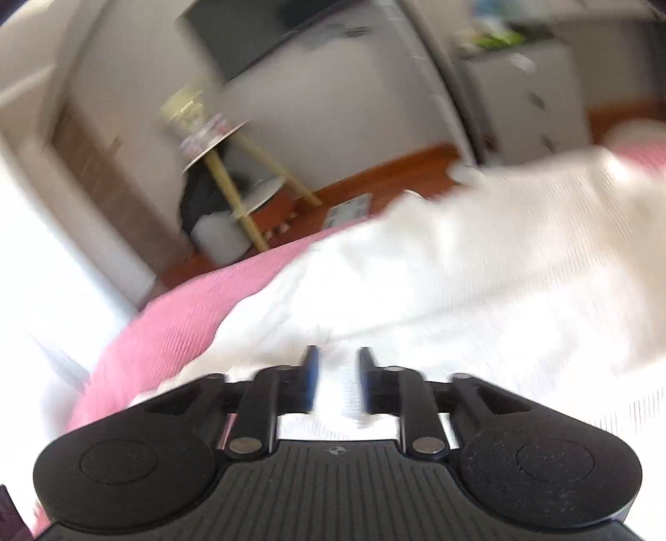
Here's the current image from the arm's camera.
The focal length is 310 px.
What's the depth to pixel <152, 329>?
That's 57.2 cm.
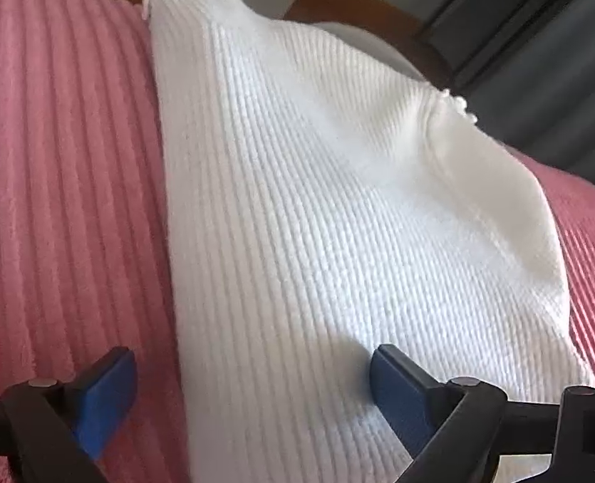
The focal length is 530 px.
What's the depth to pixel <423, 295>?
That's 18.5 cm.
